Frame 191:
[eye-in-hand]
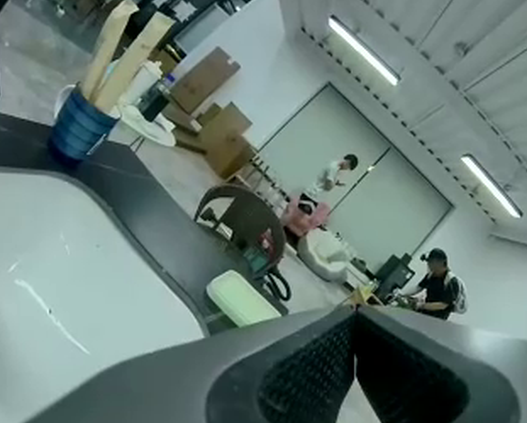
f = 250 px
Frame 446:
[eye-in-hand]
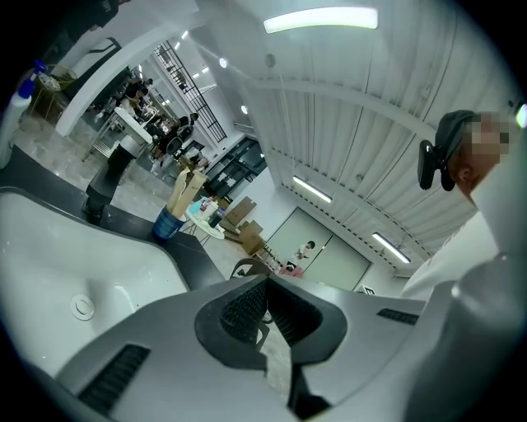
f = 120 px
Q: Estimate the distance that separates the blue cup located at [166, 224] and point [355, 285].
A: Around 5.00 meters
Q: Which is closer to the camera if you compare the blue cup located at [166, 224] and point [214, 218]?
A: The blue cup located at [166, 224]
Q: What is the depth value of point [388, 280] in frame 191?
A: Around 3.80 meters
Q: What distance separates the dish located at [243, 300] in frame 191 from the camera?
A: Around 0.39 meters
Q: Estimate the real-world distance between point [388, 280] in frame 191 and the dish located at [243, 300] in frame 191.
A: Around 4.09 meters
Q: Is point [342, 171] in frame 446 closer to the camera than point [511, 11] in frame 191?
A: No
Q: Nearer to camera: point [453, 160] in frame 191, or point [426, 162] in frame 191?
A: Point [453, 160] in frame 191
